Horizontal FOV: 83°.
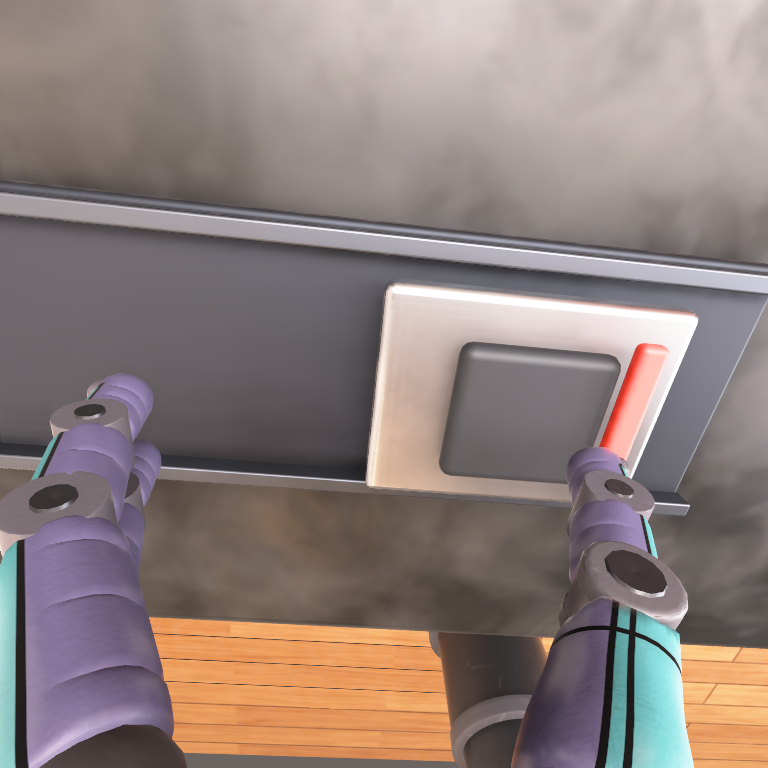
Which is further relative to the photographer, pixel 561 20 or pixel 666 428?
pixel 666 428

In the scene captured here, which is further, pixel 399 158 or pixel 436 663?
pixel 436 663

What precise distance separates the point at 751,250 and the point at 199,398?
190 millimetres

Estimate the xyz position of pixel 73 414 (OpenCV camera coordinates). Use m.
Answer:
(-0.050, 0.005, 0.070)

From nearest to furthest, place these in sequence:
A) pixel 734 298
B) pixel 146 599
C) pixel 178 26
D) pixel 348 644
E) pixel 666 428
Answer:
pixel 178 26
pixel 734 298
pixel 666 428
pixel 146 599
pixel 348 644

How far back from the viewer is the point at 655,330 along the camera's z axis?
123mm

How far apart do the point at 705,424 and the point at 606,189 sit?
0.094 m

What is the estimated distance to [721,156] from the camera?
0.426 feet

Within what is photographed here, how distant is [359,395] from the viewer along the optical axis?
15.2 centimetres

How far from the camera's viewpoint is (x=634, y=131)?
0.127 m

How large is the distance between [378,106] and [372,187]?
0.021m

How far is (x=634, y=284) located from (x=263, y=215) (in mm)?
116

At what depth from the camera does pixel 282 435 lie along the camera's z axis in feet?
0.520

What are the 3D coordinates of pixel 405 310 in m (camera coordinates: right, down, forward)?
(0.006, -0.020, 0.119)

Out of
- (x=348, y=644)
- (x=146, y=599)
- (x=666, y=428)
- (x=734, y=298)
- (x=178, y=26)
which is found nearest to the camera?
(x=178, y=26)

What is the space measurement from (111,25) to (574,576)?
0.547ft

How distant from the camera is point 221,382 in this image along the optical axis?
0.149 metres

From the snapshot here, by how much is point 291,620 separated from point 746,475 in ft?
0.699

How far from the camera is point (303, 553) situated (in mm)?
194

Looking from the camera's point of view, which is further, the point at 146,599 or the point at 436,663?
the point at 436,663

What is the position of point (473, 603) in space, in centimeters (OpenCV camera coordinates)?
(4.3, 10.6, 21.0)

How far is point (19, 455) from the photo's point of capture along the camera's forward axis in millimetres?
151

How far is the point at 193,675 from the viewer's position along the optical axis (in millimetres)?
1560
